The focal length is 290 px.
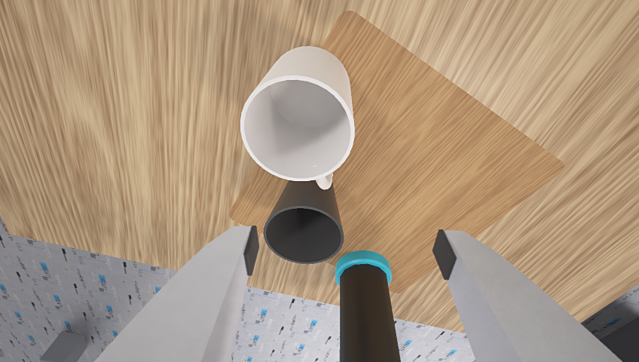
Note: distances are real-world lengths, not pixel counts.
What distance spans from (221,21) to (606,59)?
381 mm

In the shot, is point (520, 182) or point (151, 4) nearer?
point (151, 4)

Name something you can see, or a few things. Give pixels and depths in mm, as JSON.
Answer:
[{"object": "mug", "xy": [301, 117], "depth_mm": 336}, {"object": "cup", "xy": [304, 225], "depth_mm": 382}]

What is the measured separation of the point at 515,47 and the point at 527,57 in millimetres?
19

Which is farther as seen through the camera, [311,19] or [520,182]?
[520,182]

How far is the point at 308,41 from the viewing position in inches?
11.59

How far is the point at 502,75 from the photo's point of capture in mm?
303

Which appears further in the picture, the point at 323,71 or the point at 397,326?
the point at 397,326

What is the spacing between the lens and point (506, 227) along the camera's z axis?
1.368 feet

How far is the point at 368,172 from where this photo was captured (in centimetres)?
37.8

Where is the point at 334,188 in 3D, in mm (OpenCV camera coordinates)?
(21, 11, 396)

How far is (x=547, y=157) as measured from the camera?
35.1cm

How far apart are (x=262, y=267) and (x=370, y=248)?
185 mm

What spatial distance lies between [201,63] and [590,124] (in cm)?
43.2

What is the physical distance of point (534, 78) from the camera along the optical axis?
30.2 centimetres

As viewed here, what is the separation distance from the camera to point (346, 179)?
15.18 inches

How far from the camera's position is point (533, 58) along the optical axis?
292 millimetres

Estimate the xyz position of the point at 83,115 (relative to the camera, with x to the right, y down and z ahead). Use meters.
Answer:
(-0.286, -0.079, 0.355)
